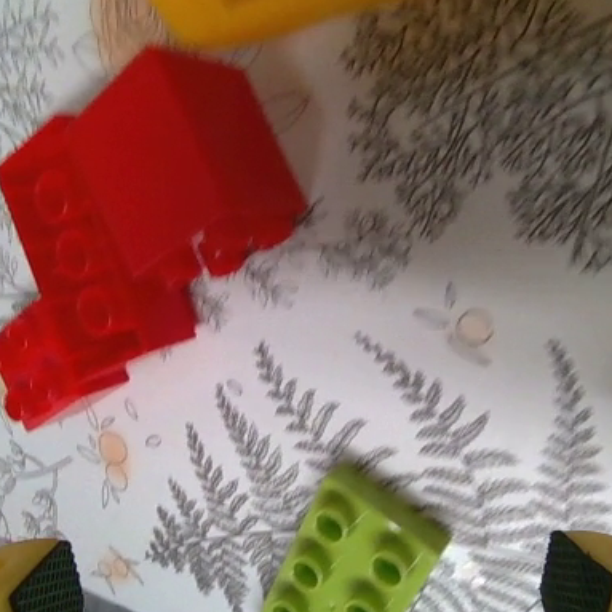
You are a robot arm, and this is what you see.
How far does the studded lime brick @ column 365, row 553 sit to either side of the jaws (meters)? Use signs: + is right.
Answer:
0.014
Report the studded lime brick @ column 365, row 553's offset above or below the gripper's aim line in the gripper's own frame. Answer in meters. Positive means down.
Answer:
0.038
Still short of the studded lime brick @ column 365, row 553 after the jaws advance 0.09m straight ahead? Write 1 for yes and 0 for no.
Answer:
0
